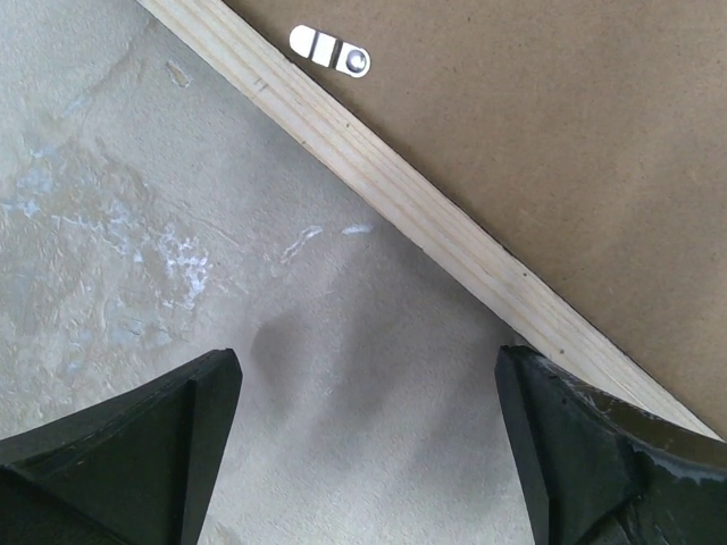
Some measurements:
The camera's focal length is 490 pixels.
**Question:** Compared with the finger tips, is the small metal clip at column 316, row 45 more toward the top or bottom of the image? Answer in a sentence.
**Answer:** The small metal clip at column 316, row 45 is nearer the top of the image than the finger tips.

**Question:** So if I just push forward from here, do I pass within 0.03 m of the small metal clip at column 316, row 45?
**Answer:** no

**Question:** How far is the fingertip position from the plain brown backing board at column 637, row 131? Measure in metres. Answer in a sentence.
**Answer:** Measured from the fingertips, the plain brown backing board at column 637, row 131 is 0.101 m away.

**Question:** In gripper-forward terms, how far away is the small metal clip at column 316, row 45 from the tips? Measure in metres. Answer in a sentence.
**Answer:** In the gripper's forward direction, the gap from the tips to the small metal clip at column 316, row 45 measures 0.060 m.

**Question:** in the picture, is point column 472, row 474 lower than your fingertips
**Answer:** Yes.

